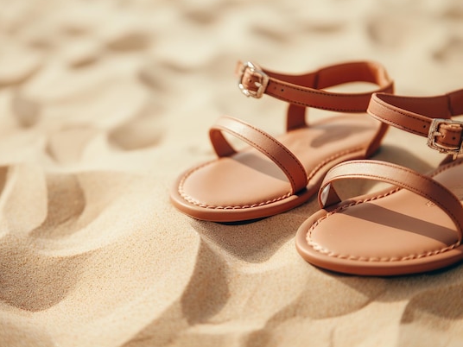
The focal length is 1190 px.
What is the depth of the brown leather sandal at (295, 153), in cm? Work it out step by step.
Opposite edges: (173, 203), (392, 79)
Real span ≈ 15.0 cm
Span in the image = √((392 − 173)² + (203 − 79)²) = 252 px
Distance = focal length × real span / span in the image = 1190 × 15.0 / 252 = 70.8 cm
